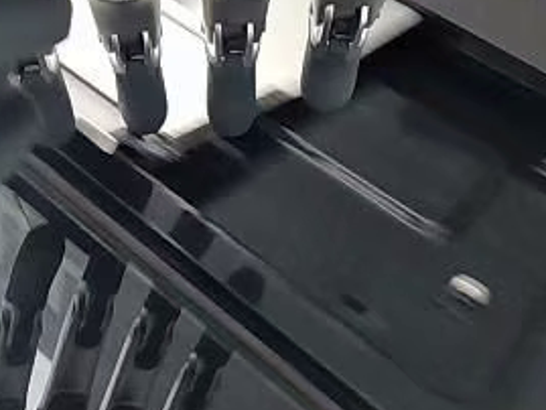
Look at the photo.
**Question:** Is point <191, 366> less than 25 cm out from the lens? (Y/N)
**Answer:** Y

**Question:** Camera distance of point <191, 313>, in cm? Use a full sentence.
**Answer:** The scene depth at point <191, 313> is 16.4 cm.

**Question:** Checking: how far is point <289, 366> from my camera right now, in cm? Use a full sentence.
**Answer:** Point <289, 366> sits 16.2 cm from the camera.

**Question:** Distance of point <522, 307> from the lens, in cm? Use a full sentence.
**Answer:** In this image, the depth of point <522, 307> is roughly 19.4 cm.

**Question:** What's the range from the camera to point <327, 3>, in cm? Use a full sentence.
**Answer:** Point <327, 3> has a depth from the camera of 14.6 cm.

